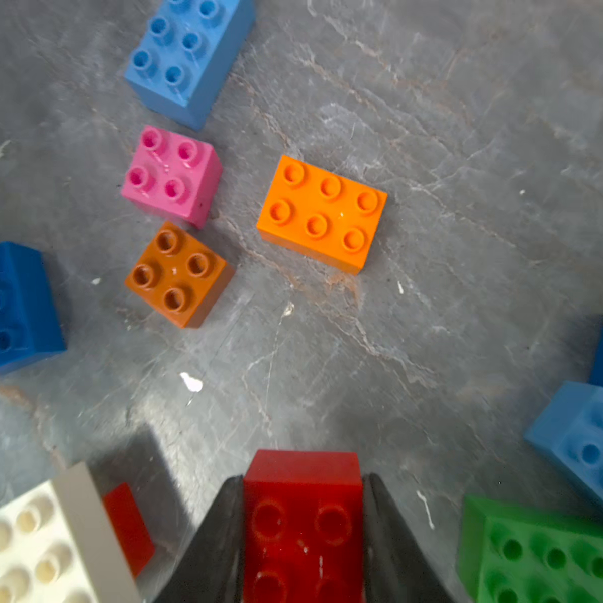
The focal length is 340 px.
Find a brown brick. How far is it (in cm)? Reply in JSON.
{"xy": [177, 273], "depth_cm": 14.1}
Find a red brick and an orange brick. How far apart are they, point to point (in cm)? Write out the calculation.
Red brick: pixel (300, 527), depth ≈ 8.6 cm
Orange brick: pixel (321, 211), depth ≈ 14.2 cm
Offset across the image ≈ 8.9 cm
Depth offset = 14.2 - 8.6 = 5.6 cm
Distance = sqrt(offset across the image^2 + depth offset^2) = sqrt(8.9^2 + 5.6^2) = 10.5 cm
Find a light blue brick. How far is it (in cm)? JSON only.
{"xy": [188, 52], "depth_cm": 14.6}
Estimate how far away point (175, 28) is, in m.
0.151
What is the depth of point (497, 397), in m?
0.152
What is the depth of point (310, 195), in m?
0.142
